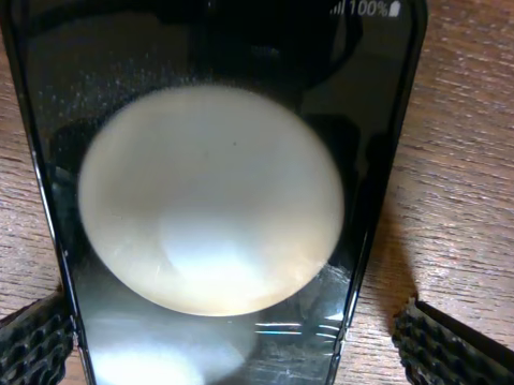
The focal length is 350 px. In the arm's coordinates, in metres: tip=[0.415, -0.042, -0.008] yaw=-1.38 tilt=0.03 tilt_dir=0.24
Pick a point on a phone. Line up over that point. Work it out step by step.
Phone: at (320, 54)
Going straight down, the gripper lands at: (239, 316)
Error right in the image ≈ 0.015 m
Error up in the image ≈ 0.067 m
Image right, in the arm's axes = (cos(yaw), sin(yaw)) = (cos(-1.38), sin(-1.38)) = (0.190, -0.982)
Image up, in the arm's axes = (-sin(yaw), cos(yaw)) = (0.982, 0.190)
Move = error right · image right + error up · image up = 0.015 · (0.190, -0.982) + 0.067 · (0.982, 0.190) = (0.069, -0.002) m
Goal = tip + move = (0.415, -0.042) + (0.069, -0.002) = (0.484, -0.044) m
Length of the move = √(0.069² + (-0.002)²) = 0.069 m
Lined up to begin with (within 0.02 m)? 0.069 ≥ 0.02, so no
